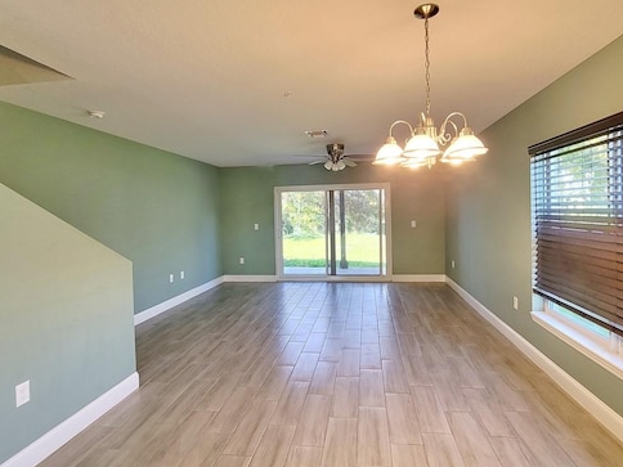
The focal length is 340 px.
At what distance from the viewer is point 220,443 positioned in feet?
7.21

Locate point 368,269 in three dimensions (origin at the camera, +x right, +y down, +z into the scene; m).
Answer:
(1.18, 0.71, 6.86)

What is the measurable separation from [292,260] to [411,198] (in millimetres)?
2714

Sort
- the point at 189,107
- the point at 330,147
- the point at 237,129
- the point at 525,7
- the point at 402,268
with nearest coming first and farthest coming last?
the point at 525,7, the point at 189,107, the point at 237,129, the point at 330,147, the point at 402,268

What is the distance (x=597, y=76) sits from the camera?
208cm

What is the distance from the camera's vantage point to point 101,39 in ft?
6.32

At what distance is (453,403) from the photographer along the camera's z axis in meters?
2.49

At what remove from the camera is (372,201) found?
6.67 metres

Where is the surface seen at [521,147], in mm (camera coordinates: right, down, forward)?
(2053, -846, 3158)

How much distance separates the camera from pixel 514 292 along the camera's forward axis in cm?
348

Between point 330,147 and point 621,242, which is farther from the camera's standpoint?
point 330,147

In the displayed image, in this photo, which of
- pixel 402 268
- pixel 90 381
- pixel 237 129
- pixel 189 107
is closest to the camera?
pixel 90 381

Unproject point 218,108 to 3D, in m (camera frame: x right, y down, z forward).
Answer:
(-0.88, -1.19, 3.20)

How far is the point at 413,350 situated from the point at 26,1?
3753mm

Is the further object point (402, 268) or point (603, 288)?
point (402, 268)

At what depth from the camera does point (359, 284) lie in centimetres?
648

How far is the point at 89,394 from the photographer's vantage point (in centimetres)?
249

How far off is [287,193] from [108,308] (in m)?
4.60

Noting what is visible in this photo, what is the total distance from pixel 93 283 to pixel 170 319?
2382 millimetres

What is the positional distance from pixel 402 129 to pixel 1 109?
3.85 meters

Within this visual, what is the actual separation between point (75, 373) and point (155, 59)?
2.14 meters

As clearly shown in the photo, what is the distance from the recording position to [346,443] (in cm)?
214

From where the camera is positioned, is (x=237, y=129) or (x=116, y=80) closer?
(x=116, y=80)
